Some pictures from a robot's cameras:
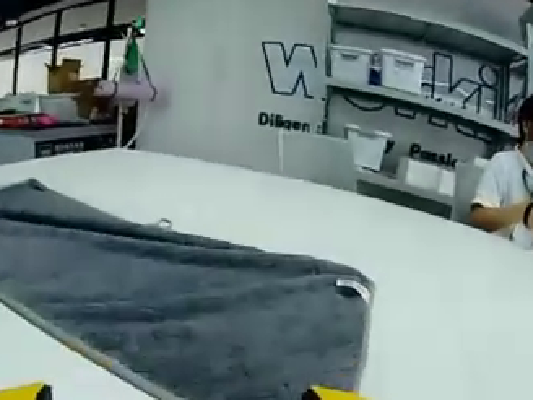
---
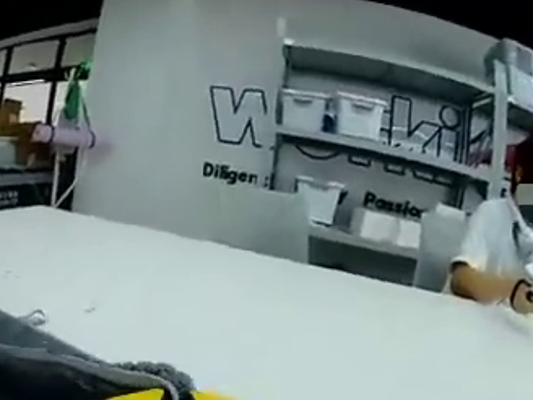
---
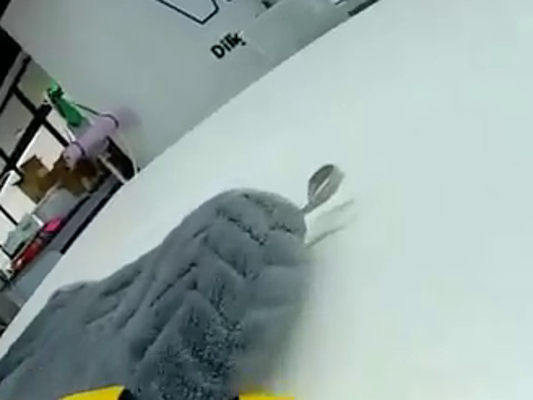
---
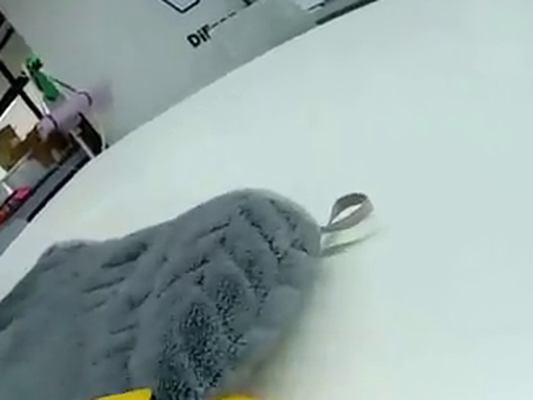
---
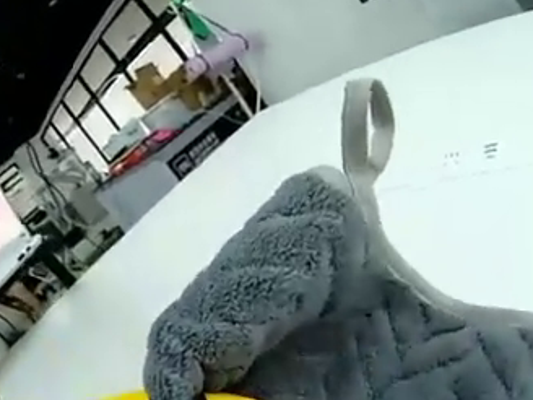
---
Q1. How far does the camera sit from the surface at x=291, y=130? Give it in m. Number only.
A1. 0.70

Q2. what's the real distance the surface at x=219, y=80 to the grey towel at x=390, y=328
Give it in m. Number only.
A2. 2.81

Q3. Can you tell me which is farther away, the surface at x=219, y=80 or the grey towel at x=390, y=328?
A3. surface at x=219, y=80

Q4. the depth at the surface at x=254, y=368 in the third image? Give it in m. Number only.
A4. 0.11

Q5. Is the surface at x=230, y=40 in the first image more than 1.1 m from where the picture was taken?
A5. yes

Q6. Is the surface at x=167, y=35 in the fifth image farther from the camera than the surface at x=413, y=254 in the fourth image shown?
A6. yes

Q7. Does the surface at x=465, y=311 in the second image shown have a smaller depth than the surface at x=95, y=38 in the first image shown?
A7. yes

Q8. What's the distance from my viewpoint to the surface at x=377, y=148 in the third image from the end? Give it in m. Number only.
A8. 0.23

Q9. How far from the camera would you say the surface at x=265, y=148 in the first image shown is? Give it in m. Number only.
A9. 2.92

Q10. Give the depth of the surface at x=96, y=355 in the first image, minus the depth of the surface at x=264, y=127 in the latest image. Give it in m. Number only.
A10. -0.63

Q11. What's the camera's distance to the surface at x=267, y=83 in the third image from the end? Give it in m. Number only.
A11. 0.75

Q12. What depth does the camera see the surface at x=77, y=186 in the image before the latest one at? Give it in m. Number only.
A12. 0.90

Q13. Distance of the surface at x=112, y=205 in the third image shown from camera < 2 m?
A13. yes

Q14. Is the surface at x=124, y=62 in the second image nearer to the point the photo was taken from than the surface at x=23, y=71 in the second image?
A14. yes

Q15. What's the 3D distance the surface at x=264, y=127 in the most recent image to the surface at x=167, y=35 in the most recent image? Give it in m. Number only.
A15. 3.43

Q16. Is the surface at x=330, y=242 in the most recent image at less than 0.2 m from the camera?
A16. yes

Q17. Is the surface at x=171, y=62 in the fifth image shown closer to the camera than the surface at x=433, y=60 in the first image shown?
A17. no

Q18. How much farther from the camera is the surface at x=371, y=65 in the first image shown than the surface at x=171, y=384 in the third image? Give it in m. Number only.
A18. 2.15

